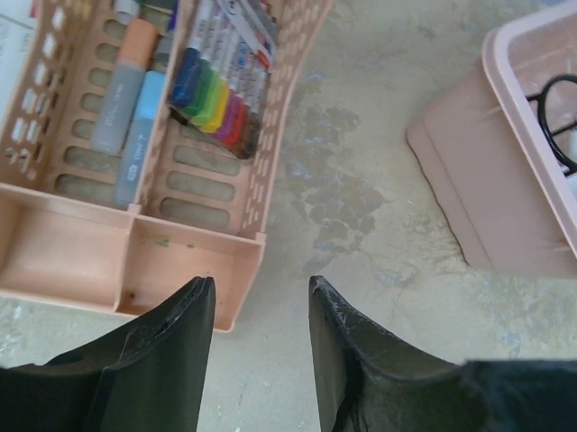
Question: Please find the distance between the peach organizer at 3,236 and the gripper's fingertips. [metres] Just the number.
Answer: 0.196

